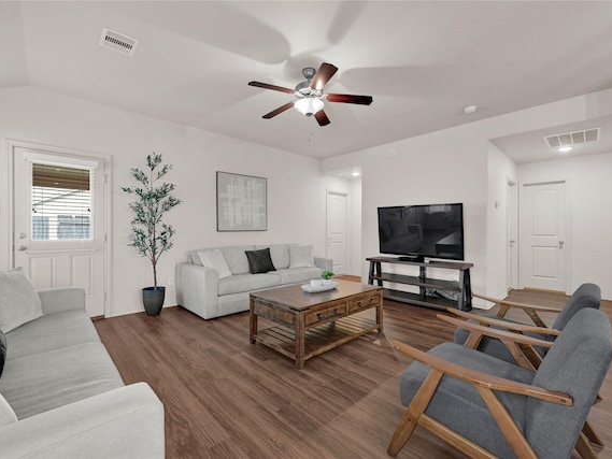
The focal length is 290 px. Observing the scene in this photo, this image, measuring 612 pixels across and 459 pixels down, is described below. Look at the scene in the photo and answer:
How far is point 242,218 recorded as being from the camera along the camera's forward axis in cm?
519

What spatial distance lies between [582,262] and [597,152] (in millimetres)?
1841

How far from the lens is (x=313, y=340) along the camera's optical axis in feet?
9.35

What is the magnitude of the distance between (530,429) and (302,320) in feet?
5.21

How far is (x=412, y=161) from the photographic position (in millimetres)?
4951

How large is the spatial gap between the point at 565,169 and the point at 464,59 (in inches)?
159

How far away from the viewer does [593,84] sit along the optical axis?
3118mm

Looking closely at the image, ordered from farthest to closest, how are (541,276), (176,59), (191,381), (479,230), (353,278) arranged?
(353,278) → (541,276) → (479,230) → (176,59) → (191,381)

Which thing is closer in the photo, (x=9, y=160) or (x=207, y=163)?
(x=9, y=160)

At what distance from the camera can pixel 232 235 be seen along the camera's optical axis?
511 centimetres

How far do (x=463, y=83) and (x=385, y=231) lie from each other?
2.53 m

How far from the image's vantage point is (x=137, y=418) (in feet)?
3.23

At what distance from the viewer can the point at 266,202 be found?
5524 millimetres

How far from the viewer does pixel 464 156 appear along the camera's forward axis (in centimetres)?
435

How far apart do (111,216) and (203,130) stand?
1.87 meters

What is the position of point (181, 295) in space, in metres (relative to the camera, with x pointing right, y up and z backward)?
(-1.81, -0.95, -4.28)

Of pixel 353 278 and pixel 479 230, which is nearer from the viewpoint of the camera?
pixel 479 230

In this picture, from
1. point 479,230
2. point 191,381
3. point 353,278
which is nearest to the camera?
point 191,381

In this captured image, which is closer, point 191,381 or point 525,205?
point 191,381

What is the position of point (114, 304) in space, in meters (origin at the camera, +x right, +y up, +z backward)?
(-2.51, -0.98, -3.87)

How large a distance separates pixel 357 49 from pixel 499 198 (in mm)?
3498

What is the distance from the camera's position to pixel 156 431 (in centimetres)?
103

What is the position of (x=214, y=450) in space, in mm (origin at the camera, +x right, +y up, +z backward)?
(-484, -1172, -1562)
